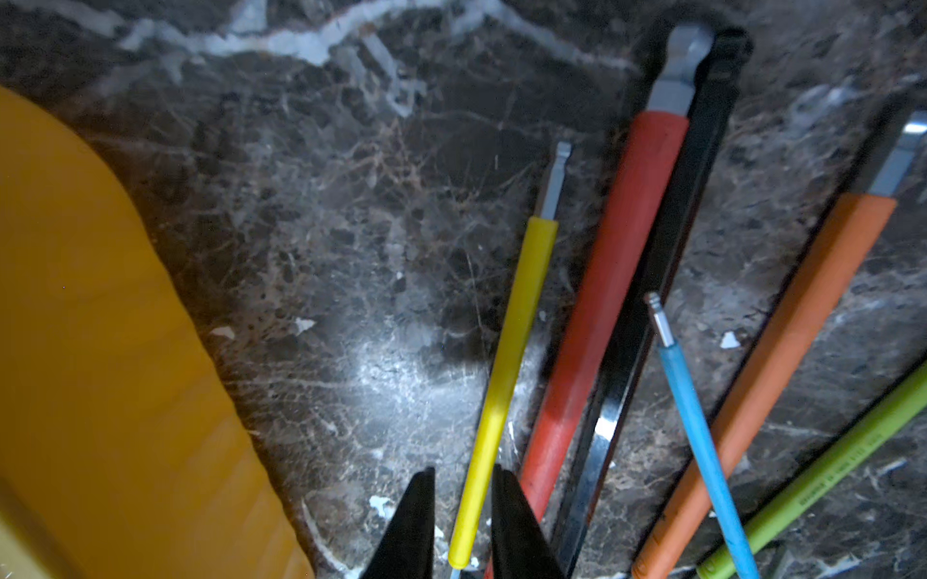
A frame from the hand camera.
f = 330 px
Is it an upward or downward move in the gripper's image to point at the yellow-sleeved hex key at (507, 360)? Up.
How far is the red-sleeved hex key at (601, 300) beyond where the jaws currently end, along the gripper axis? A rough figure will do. 3 cm.
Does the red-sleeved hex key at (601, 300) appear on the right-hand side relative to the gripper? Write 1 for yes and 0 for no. 1
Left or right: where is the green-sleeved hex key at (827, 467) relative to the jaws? Right.
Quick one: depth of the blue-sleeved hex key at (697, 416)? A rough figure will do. 11 cm.
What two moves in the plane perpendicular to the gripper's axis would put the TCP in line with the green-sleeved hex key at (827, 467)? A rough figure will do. Right: 14 cm / down: 2 cm.
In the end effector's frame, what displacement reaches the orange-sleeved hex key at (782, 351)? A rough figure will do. Right: 10 cm / up: 3 cm / forward: 2 cm.
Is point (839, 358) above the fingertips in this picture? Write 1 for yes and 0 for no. 1.
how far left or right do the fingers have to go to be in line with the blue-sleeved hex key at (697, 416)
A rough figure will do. Right: 8 cm.
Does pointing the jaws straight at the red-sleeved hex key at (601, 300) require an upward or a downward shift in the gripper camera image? Up.
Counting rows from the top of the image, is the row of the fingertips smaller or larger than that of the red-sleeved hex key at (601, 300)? Larger.
